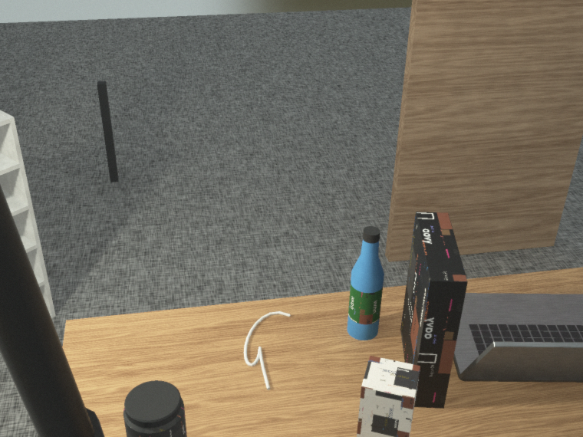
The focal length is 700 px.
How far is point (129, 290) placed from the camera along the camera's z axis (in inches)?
98.02

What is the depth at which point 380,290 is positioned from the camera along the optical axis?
128.6 centimetres

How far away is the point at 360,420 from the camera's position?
1.01 metres

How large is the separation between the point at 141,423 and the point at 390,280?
1.70m

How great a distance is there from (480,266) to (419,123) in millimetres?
643

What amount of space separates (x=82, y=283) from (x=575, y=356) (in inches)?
73.22

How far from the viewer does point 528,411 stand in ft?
3.92

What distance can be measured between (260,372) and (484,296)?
49.9cm

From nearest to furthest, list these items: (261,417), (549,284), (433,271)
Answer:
(433,271) → (261,417) → (549,284)

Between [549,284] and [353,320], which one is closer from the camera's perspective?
[353,320]

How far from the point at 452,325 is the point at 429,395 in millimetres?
155

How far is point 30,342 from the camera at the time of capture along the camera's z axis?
29.71 inches

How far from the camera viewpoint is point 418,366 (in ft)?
3.31

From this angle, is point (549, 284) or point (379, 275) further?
point (549, 284)

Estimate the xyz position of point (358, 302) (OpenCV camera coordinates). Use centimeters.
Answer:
(12.4, 15.5, 129.2)

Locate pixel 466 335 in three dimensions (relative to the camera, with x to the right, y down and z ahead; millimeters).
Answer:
(332, 223, 1335)

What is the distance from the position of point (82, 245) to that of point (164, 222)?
0.34 meters

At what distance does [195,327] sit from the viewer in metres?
1.36

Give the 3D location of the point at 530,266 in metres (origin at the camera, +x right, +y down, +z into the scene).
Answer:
(0.904, 0.181, 2.654)

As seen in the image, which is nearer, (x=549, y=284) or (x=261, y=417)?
(x=261, y=417)

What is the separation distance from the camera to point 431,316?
108.8cm

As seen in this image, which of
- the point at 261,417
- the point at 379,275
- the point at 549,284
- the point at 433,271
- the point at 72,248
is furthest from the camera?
the point at 72,248

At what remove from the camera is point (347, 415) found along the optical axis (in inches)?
46.35
